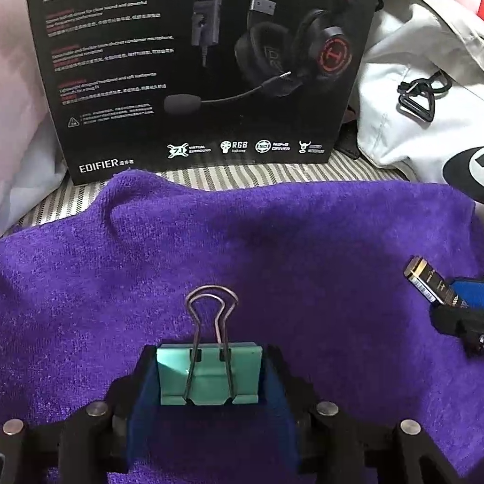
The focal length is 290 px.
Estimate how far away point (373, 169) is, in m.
0.226
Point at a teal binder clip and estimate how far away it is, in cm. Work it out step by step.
Position in the image: (204, 375)
Endpoints: (164, 345), (257, 345)
Size in pixels = 257 - 164 = 93 px
True size ~ 3.6 cm
Depth = focal length * true size / size in pixels = 290 * 3.6 / 93 = 11.2 cm
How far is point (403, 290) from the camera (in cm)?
15.0
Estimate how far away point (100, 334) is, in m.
0.128
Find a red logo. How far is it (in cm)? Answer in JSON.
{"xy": [334, 59], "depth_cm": 13.8}
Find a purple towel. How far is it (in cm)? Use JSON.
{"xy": [70, 296], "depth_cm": 12.9}
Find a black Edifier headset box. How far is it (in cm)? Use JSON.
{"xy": [172, 61], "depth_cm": 13.0}
